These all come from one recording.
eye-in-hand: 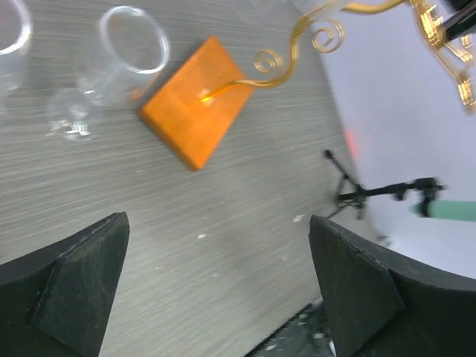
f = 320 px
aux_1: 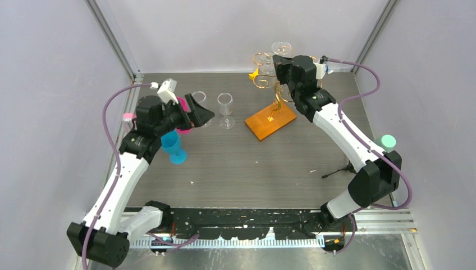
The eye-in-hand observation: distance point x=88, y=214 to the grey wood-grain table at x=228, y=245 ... 21.8cm.
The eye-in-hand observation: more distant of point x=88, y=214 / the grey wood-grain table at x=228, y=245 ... The grey wood-grain table at x=228, y=245.
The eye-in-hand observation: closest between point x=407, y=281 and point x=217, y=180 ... Point x=407, y=281.
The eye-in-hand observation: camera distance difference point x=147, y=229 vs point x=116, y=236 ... 28.9cm.
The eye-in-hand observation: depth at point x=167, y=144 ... 45.9cm.
